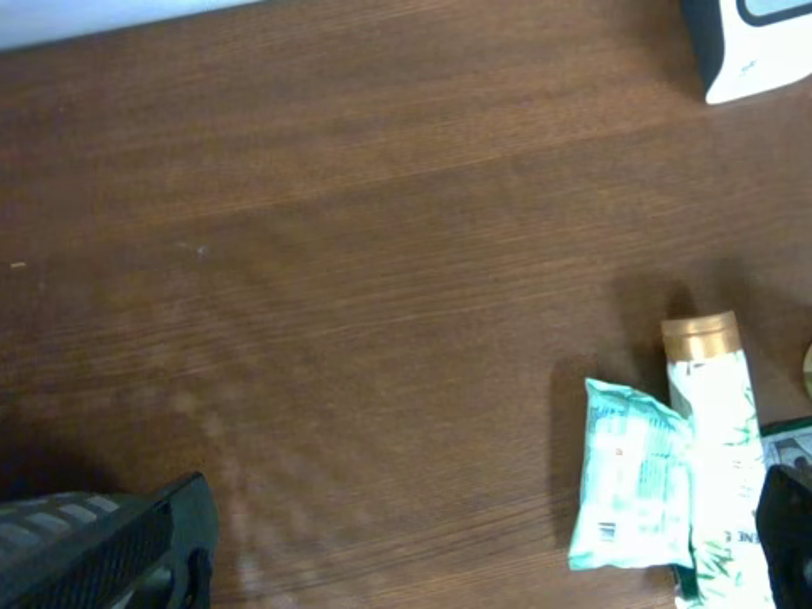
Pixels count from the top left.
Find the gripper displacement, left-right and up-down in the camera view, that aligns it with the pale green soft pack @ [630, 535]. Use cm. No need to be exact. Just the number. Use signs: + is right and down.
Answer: +9, +22
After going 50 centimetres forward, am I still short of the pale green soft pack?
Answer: nope
